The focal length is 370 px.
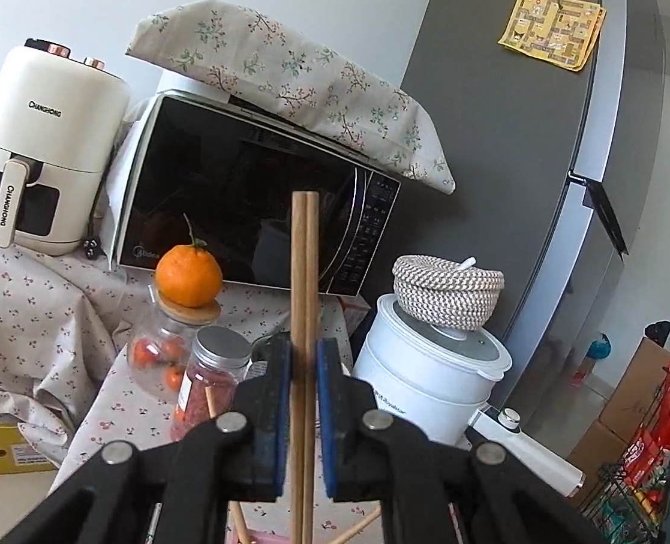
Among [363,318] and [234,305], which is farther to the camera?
[363,318]

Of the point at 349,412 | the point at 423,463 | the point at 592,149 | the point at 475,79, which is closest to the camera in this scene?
the point at 423,463

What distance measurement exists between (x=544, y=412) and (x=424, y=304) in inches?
36.79

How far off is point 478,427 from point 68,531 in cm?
54.2

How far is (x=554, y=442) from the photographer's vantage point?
1.296m

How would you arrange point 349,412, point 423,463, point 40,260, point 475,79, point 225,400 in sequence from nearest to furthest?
point 423,463 < point 349,412 < point 225,400 < point 40,260 < point 475,79

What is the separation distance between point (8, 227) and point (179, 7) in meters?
0.346

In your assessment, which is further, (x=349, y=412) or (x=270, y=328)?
(x=270, y=328)

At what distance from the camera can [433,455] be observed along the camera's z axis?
0.066m

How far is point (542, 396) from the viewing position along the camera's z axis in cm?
87.7

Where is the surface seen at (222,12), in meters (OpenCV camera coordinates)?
(-0.133, -0.323, 0.362)

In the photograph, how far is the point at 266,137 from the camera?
49.0cm

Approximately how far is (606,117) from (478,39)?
39.7 centimetres

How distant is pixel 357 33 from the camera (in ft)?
2.695

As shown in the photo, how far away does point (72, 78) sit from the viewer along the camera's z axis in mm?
348

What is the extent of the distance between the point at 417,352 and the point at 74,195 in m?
0.528

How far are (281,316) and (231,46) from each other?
47.3cm

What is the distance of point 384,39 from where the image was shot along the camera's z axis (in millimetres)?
867

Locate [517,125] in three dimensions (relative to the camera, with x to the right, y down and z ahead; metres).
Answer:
(0.390, -0.301, 0.664)

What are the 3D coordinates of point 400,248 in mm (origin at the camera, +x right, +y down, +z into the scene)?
(158, -57, 882)

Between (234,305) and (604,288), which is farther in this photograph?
(604,288)

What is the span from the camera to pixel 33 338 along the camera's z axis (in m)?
0.398

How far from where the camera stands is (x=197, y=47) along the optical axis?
0.352m
